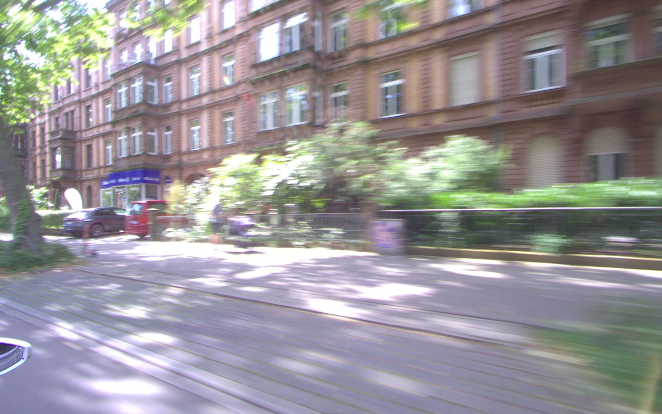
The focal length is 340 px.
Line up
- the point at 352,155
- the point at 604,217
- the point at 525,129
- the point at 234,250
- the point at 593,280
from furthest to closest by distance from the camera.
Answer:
the point at 525,129 → the point at 234,250 → the point at 352,155 → the point at 604,217 → the point at 593,280

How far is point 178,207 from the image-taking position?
17475mm

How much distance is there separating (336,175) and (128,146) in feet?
72.7

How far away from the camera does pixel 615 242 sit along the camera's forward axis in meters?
8.02

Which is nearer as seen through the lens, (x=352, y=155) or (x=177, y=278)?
(x=177, y=278)

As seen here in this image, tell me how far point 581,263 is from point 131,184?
2833 centimetres

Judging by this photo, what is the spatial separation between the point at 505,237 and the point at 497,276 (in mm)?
2289

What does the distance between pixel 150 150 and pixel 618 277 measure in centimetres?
2992

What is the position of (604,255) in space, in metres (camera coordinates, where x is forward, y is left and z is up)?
(7.53, -6.07, -0.89)

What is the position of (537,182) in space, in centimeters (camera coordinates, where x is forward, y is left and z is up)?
(1331, -809, 116)

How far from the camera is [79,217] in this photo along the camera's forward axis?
19.4m

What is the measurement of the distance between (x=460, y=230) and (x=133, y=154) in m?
26.0

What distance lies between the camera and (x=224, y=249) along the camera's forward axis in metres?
12.3

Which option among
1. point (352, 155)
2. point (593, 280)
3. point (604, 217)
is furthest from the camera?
point (352, 155)

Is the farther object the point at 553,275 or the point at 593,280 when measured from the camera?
the point at 553,275

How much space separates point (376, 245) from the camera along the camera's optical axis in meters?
9.96

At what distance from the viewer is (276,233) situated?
1261 centimetres

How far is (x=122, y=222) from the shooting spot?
21.4 metres

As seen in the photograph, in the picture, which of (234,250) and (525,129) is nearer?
(234,250)

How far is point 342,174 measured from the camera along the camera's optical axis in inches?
454

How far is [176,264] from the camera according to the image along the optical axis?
360 inches

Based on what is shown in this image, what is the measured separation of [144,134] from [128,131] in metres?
2.21

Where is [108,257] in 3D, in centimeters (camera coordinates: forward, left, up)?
(1087, 715, -135)
